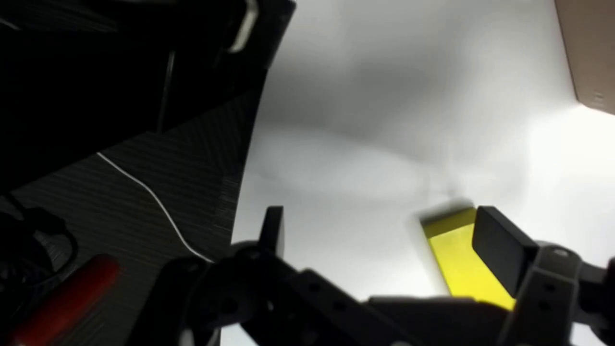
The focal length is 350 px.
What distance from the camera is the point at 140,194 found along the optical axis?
1.033m

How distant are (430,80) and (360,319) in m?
0.125

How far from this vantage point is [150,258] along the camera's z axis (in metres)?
1.114

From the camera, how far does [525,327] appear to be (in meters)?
0.074

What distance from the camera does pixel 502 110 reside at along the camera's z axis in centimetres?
16.7

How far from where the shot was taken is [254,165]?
0.621 feet

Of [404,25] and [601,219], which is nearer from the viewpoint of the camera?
[404,25]

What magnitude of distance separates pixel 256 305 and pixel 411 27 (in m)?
0.133

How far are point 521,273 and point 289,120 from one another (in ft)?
0.389

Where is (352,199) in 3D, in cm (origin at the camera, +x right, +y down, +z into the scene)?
(2.3, 1.4, 19.1)

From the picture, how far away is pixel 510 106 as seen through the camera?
166mm

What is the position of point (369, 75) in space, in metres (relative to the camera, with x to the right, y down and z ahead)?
(0.028, -0.047, 0.167)

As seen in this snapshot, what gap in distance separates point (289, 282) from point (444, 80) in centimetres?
12.3

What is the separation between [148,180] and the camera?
1.020 metres

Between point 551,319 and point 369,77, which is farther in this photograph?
point 369,77

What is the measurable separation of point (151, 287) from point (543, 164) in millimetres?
1229

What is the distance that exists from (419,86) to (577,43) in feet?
0.214

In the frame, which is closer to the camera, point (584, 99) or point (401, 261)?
point (584, 99)

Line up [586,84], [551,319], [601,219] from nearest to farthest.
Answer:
[551,319]
[586,84]
[601,219]

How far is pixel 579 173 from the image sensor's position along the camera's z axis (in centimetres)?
17.3

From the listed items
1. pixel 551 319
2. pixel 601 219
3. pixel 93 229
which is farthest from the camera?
pixel 93 229

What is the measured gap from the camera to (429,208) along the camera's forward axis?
18.8 centimetres

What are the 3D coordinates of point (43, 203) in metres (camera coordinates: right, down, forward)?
(-0.818, 0.090, 1.081)
